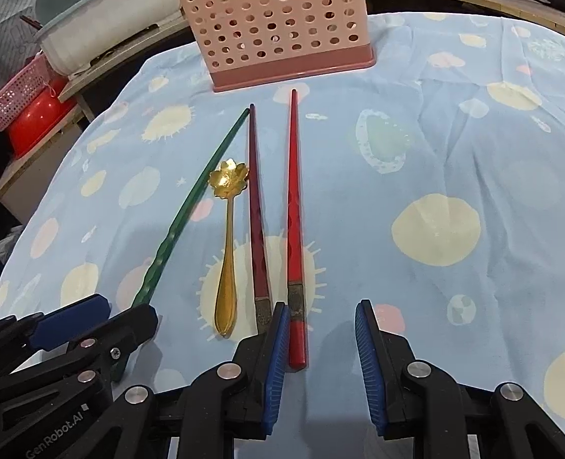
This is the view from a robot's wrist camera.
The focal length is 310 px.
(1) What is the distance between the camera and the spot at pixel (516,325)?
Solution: I'd say 4 inches.
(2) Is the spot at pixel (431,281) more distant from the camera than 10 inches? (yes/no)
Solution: No
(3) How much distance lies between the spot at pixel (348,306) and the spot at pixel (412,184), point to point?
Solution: Best guess: 3 inches.
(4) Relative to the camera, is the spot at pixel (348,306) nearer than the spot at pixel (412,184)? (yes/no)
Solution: Yes
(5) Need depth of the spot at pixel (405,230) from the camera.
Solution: That's 6 inches.
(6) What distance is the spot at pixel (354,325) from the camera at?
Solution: It's roughly 5 inches from the lens.
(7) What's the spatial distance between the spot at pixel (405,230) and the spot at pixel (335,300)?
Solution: Just about 2 inches.
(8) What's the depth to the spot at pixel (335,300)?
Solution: Looks like 5 inches.
